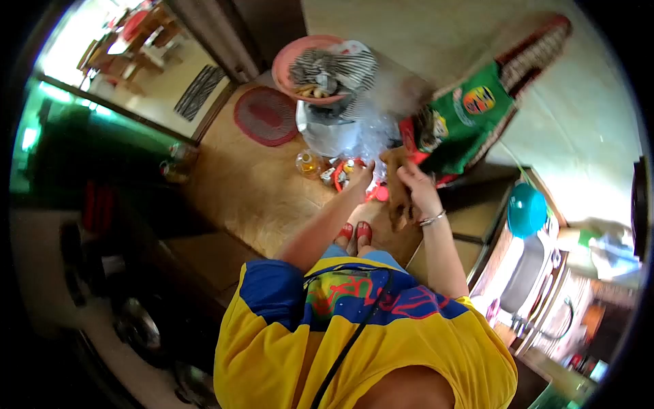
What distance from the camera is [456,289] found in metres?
0.357

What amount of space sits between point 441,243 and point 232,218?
1.437m

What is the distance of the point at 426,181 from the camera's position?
38.5 cm

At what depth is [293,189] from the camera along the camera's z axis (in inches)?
59.07

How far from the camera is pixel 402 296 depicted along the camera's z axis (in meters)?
0.300

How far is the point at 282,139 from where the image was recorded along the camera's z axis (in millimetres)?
1459

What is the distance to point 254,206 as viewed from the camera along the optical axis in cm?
144.2

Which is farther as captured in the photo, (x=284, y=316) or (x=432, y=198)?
(x=432, y=198)

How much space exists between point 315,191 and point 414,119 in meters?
0.943

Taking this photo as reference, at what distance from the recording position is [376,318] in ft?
0.778

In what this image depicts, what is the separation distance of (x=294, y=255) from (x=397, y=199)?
238mm

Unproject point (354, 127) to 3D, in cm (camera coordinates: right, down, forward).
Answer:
(12.0, -37.0, 91.1)

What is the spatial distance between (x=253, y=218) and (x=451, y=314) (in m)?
1.407

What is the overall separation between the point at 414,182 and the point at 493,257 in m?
0.534

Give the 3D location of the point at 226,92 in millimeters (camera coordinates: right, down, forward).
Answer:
(-881, -993, 1440)

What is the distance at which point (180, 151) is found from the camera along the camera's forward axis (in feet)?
4.217

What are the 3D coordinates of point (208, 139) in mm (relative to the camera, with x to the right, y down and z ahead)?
(-996, -565, 1446)

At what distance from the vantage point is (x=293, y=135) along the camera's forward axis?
1.458 meters

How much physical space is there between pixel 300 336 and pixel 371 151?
39.26 inches
